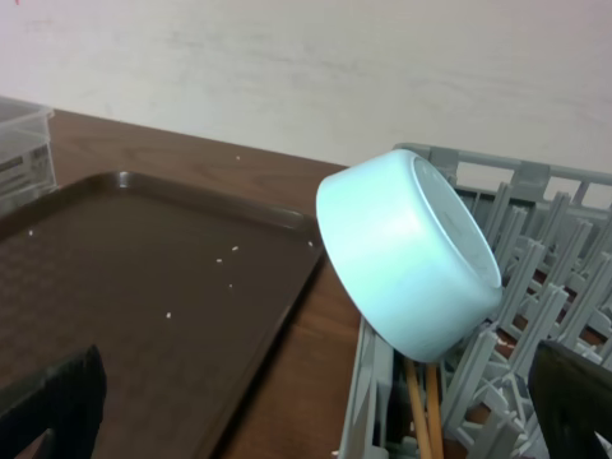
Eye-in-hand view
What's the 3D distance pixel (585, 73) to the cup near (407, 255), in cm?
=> Around 46.0 cm, point to point.
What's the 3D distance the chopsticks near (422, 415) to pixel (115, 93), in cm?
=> Around 67.4 cm, point to point.
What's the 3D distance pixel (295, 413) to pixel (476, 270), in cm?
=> Around 15.5 cm, point to point.
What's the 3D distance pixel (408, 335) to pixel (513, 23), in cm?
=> Around 45.6 cm, point to point.
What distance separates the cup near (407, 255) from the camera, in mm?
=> The depth is 185 mm.
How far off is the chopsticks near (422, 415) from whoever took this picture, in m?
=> I'd estimate 0.245 m.
